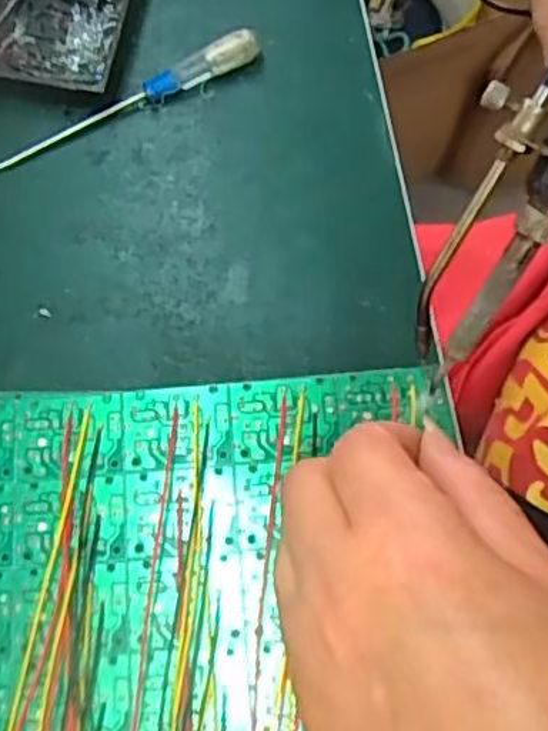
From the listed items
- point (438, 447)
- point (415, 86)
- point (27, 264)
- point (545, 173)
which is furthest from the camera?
point (415, 86)

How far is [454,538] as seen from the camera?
18.8 centimetres

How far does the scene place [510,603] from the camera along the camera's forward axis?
0.183 metres

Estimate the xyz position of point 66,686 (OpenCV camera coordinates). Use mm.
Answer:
(-62, 93, 254)

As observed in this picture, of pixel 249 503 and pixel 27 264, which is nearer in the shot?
pixel 249 503

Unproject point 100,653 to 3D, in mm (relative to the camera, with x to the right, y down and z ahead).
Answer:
(-52, 83, 254)

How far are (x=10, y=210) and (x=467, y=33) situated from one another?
501mm

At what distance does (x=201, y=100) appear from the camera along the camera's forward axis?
32.9 centimetres

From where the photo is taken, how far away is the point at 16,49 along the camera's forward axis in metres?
0.327

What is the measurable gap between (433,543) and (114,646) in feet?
0.379

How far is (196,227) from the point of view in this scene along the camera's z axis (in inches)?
12.56

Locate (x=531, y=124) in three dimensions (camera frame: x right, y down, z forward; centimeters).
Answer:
(6.9, -6.5, 21.1)

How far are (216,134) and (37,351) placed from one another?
0.114 metres

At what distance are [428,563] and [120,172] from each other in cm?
20.8

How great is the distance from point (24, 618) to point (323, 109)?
8.68 inches

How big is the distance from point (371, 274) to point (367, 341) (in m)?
0.026

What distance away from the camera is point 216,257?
0.317 meters

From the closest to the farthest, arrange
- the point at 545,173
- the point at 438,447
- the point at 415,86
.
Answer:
1. the point at 545,173
2. the point at 438,447
3. the point at 415,86

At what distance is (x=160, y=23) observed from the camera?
337 mm

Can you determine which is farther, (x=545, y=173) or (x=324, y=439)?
(x=324, y=439)

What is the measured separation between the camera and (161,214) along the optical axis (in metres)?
0.320

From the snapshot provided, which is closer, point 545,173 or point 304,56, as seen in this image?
point 545,173

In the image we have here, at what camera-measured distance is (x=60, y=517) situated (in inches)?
10.25
